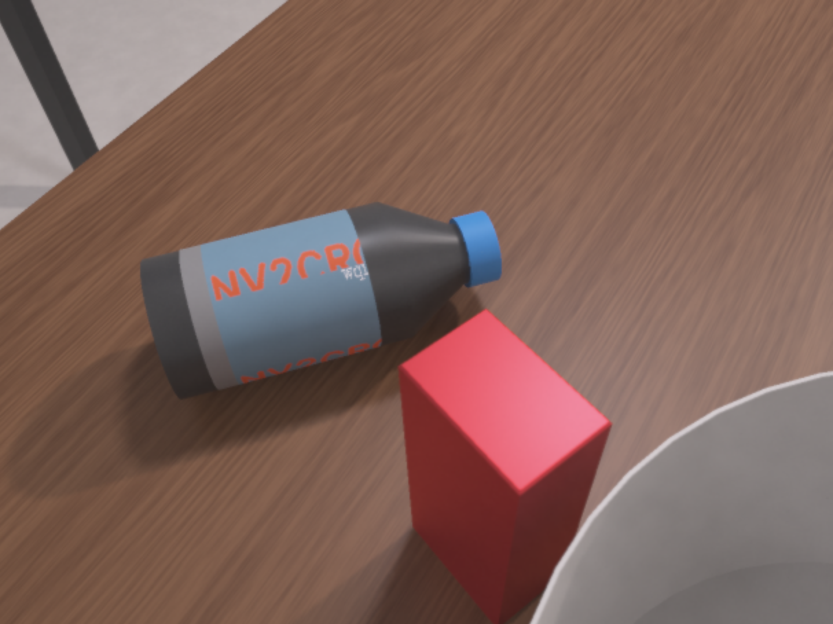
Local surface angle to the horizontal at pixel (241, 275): 16 deg
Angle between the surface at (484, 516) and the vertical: 0 deg
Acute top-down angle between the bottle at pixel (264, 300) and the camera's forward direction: 75 deg
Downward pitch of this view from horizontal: 52 deg
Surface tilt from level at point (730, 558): 67 deg
